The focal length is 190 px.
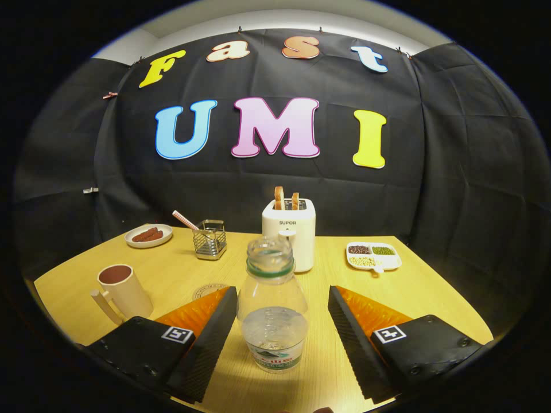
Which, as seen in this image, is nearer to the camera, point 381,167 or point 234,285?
point 234,285

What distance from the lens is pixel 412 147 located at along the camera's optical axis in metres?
0.671

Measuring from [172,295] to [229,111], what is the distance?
741 millimetres

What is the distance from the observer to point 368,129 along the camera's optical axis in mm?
663

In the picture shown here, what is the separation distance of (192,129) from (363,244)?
81.1cm

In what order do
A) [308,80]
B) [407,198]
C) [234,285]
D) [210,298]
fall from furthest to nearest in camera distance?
[407,198] > [308,80] > [234,285] > [210,298]

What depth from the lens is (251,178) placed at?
69.9cm

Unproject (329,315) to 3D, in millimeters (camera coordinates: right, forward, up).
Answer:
(87, 255, -208)

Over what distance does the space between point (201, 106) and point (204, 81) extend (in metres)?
0.179

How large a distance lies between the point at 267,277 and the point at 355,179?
69.0 centimetres

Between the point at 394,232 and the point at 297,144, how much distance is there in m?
0.623

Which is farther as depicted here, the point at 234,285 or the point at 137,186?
the point at 137,186

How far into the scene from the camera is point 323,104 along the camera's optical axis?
0.650m

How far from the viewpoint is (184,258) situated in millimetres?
466

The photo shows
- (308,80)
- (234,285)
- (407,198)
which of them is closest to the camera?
(234,285)

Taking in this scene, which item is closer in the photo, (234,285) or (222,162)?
(234,285)

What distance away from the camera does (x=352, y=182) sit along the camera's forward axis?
702 mm

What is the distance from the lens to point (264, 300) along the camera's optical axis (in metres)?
0.117

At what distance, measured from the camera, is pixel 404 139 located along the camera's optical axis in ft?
2.183

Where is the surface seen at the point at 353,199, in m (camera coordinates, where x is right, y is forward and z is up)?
(0.315, 0.713, 0.036)

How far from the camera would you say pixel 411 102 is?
0.629 metres

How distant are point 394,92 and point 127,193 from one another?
148.4 cm

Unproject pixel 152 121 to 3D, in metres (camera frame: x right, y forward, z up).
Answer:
(-0.597, 0.673, 0.476)
